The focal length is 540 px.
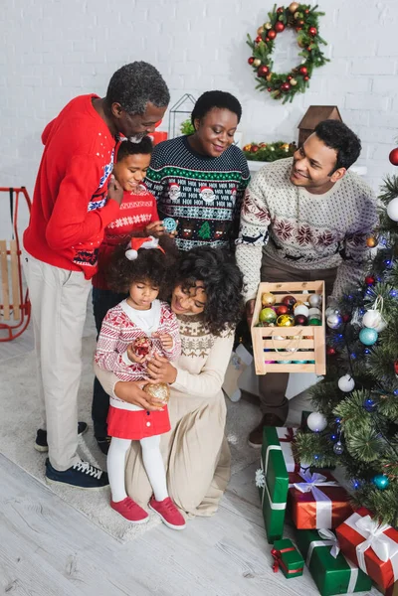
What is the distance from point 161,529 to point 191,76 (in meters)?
2.81

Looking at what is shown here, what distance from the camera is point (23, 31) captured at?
4289 mm

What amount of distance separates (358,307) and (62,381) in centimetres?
97

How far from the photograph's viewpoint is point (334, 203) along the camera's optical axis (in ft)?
6.08

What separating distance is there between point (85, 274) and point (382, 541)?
3.79 feet

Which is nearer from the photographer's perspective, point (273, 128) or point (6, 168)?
point (273, 128)

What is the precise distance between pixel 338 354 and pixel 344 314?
0.20 m

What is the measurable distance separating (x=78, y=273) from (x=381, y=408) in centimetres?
98

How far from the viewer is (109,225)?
179 cm

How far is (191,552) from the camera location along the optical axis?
166 cm

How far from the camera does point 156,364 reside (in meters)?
1.59

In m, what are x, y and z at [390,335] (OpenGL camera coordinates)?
(0.53, -0.10, -1.50)

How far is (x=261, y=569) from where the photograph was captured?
162 cm

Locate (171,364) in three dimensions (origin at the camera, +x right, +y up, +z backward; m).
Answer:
(-0.09, -0.21, -1.70)

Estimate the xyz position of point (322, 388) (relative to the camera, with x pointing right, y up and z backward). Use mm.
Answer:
(418, -307, -1820)

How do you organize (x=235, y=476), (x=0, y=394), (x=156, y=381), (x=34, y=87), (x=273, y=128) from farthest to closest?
1. (x=34, y=87)
2. (x=273, y=128)
3. (x=0, y=394)
4. (x=235, y=476)
5. (x=156, y=381)

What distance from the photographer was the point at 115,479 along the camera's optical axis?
69.3 inches

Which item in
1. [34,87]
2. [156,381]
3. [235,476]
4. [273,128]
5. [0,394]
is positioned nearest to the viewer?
[156,381]

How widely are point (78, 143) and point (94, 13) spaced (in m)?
2.95

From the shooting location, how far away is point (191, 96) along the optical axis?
11.6 ft

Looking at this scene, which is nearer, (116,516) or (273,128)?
(116,516)

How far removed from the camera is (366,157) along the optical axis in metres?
2.96
